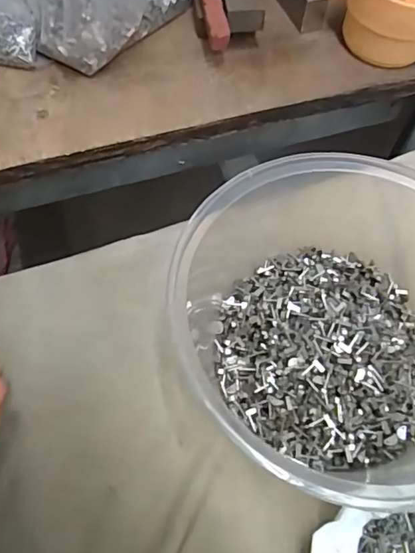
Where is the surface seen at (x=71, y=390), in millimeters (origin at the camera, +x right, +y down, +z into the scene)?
(-63, 52, 238)

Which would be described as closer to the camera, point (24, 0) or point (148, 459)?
point (148, 459)

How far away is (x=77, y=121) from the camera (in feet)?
0.943

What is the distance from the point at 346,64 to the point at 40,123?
197 mm

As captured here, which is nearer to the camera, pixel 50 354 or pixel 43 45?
pixel 50 354

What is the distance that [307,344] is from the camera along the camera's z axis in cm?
22.9

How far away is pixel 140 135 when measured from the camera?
0.282m

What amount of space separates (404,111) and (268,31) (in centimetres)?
12.0

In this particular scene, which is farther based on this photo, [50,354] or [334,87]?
[334,87]

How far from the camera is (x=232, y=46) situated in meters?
0.320

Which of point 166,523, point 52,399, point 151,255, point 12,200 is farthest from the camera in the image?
point 12,200

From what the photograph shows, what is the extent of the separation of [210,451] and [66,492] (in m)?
0.062

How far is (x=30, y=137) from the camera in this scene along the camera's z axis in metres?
0.279

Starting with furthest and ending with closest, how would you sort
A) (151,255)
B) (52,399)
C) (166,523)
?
1. (151,255)
2. (52,399)
3. (166,523)

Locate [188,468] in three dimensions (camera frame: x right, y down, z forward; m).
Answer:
(-0.008, 0.082, 0.222)

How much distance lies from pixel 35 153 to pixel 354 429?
0.707ft

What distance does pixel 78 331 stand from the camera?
0.253 m

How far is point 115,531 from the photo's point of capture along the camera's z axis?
211 millimetres

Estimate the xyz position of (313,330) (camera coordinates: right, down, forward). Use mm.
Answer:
(48, 24, 230)

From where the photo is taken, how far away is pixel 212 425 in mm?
228

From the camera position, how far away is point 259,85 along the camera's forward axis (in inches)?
12.03

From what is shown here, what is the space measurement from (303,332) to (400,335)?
4.6 cm

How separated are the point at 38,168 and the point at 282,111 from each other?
149mm
